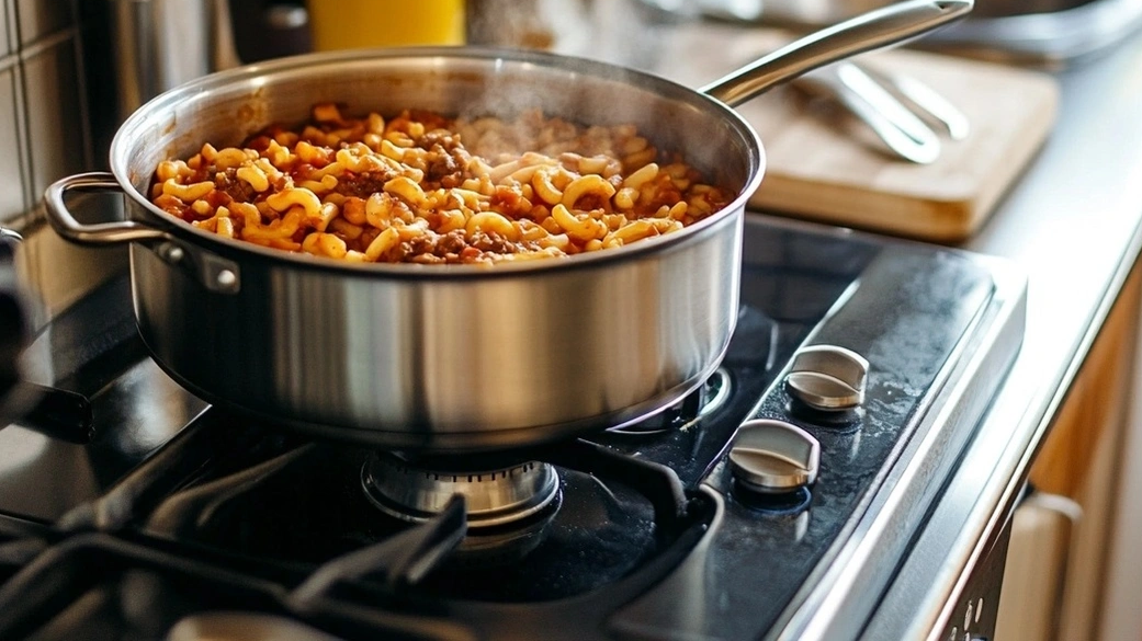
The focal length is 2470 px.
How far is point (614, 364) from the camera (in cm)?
108.0
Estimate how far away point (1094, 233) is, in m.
1.479
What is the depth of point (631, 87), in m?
1.252
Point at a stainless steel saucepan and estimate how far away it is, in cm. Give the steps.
Position in the image: (453, 313)
Opposite edges: (137, 300), (967, 12)
Apparent span = sqrt((967 - 137)**2 + (300 - 12)**2) = 879 px
Physical span ~ 38.4 cm
Depth = focal length * physical span / apparent span = 2470 * 38.4 / 879 = 107.9 cm
